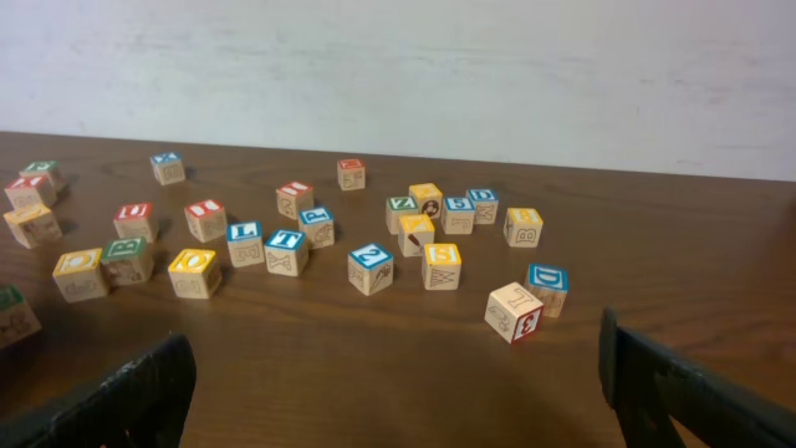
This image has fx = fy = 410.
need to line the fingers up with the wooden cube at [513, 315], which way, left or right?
right

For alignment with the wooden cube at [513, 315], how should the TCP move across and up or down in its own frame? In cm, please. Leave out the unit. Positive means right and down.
8.7, 11.6

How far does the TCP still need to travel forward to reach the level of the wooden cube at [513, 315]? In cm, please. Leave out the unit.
17.3

